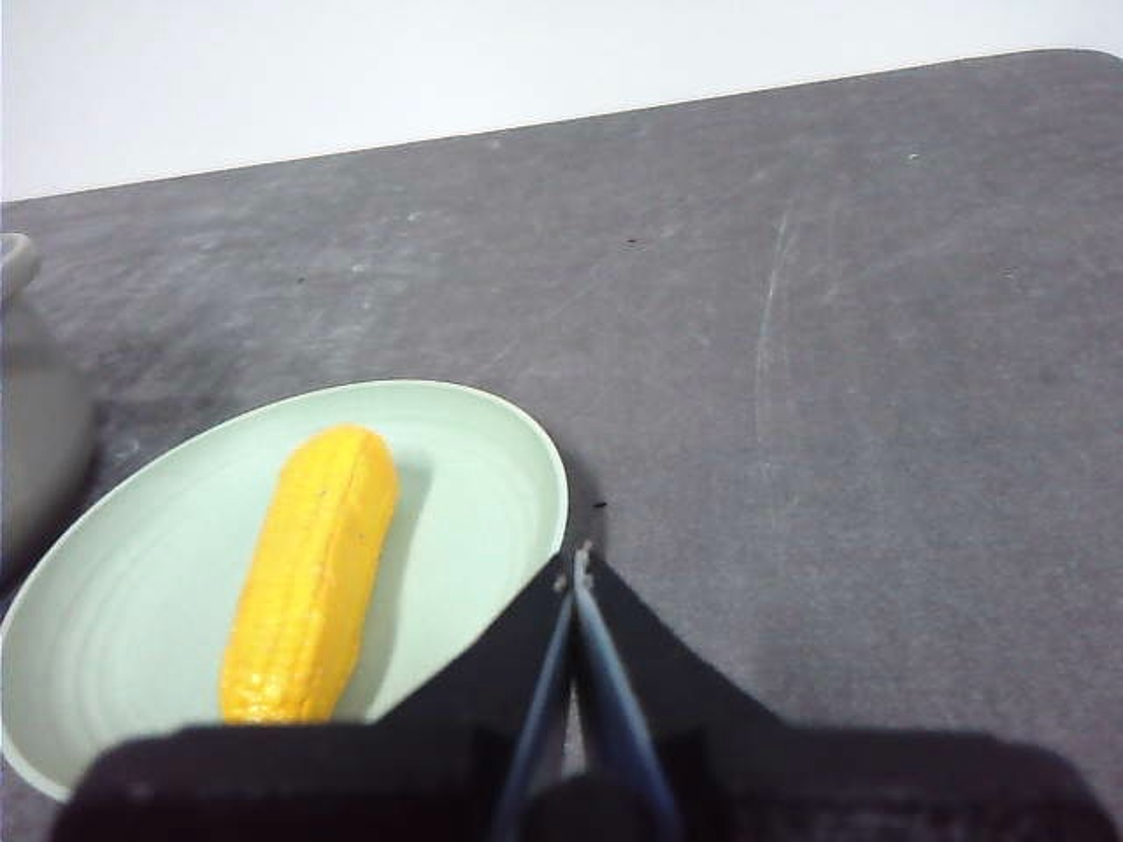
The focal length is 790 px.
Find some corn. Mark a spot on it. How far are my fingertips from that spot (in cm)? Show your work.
Where the fingertips would meet: at (574, 571), depth: about 13.4 cm
Corn: at (290, 658), depth: about 22.9 cm
Forward = object depth - fingertip depth = 22.9 - 13.4 = 9.5 cm
Right of the fingertips: about -8.2 cm
Down from the fingertips: about 4.3 cm
Total distance = sqrt(forward^2 + right^2 + down^2) = sqrt(9.5^2 + (-8.2)^2 + 4.3^2) = 13.3 cm
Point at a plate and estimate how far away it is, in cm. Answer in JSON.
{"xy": [114, 630], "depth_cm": 29.1}
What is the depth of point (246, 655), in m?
0.23
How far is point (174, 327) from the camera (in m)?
0.51
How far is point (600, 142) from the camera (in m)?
0.68
